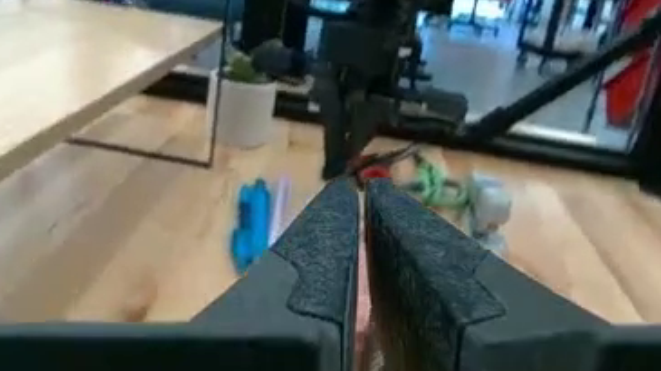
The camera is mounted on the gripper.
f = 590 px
I'm curious how long the small potted plant is. Give it in m. A rough figure will do.
0.10
What's the z-distance of the small potted plant from the camera, in m? A rough figure will do.
0.64
Tell me how wide the small potted plant is. Give it in m. A rough figure will do.
0.07
